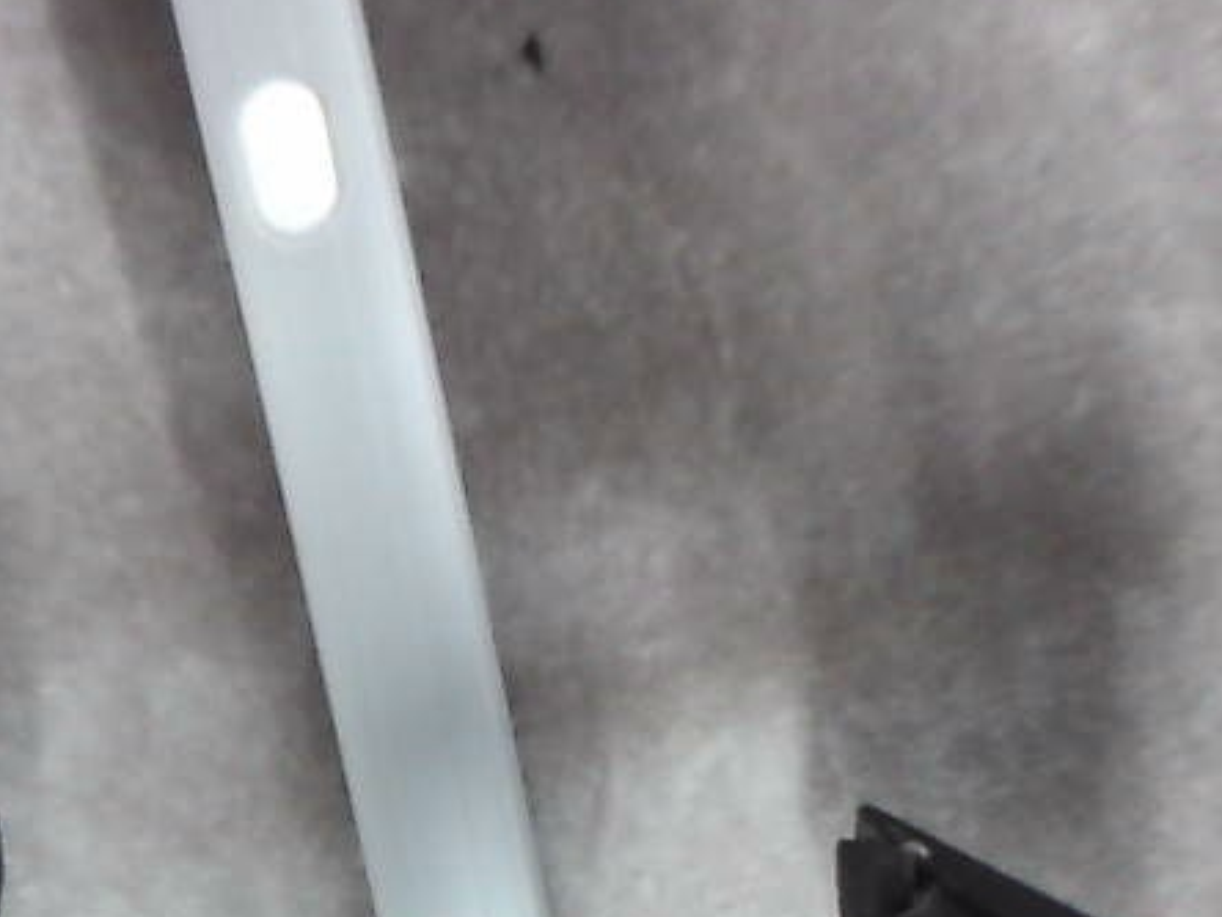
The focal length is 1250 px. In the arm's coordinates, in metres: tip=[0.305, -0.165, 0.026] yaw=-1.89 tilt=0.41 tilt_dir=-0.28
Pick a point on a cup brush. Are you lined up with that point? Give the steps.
Cup brush: pixel (386, 629)
Where the gripper would land: (428, 850)
Error right in the image ≈ -0.004 m
Error up in the image ≈ 0.024 m
Image right, in the arm's axes = (cos(yaw), sin(yaw)) = (cos(-1.89), sin(-1.89)) = (-0.314, -0.949)
Image up, in the arm's axes = (-sin(yaw), cos(yaw)) = (0.949, -0.314)
Move = error right × image right + error up × image up = -0.004 × (-0.314, -0.949) + 0.024 × (0.949, -0.314) = (0.024, -0.004) m
New position = tip + move = (0.305, -0.165) + (0.024, -0.004) = (0.329, -0.169) m
Length of the move = √(0.024² + (-0.004)²) = 0.024 m
Lined up (within 0.02 m)? 0.024 ≥ 0.02, so no
